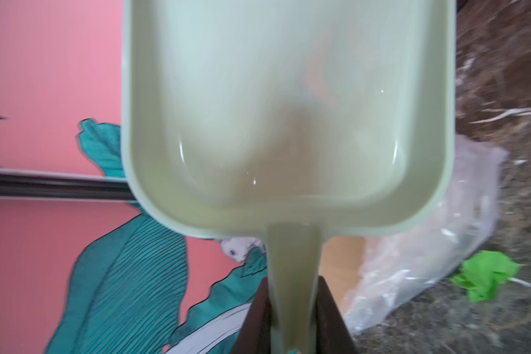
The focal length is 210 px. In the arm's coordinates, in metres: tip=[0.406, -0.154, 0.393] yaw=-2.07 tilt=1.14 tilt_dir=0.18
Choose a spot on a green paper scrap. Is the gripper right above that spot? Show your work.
Green paper scrap: pixel (487, 270)
Going straight down, the gripper lands at: (499, 255)
Offset right in the image ≈ -0.019 m
Offset up in the image ≈ -0.021 m
Image right, in the arm's axes = (cos(yaw), sin(yaw)) = (cos(-2.07), sin(-2.07)) = (-0.479, -0.878)
Image up, in the arm's axes = (-sin(yaw), cos(yaw)) = (0.878, -0.479)
Move = offset right * image right + offset up * image up = -0.019 * (-0.479, -0.878) + (-0.021) * (0.878, -0.479) = (-0.009, 0.027) m
Target = tip + move = (0.406, -0.154) + (-0.009, 0.027) = (0.397, -0.127) m
Length of the move = sqrt((-0.009)^2 + 0.027^2) = 0.028 m
Lined up (within 0.02 m)? 0.028 >= 0.02, so no
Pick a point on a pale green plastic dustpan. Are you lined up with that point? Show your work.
Pale green plastic dustpan: pixel (224, 46)
Going straight down, the gripper lands at: (499, 255)
Offset right in the image ≈ 0.008 m, ignoring height (the point only appears left of the landing spot because of the viewpoint)
Offset up in the image ≈ 0.096 m
Image right, in the arm's axes = (cos(yaw), sin(yaw)) = (cos(-2.07), sin(-2.07)) = (-0.479, -0.878)
Image up, in the arm's axes = (-sin(yaw), cos(yaw)) = (0.878, -0.479)
Move = offset right * image right + offset up * image up = 0.008 * (-0.479, -0.878) + 0.096 * (0.878, -0.479) = (0.080, -0.053) m
Target = tip + move = (0.406, -0.154) + (0.080, -0.053) = (0.486, -0.207) m
Length of the move = sqrt(0.080^2 + (-0.053)^2) = 0.096 m
Lined up (within 0.02 m)? 0.096 >= 0.02, so no
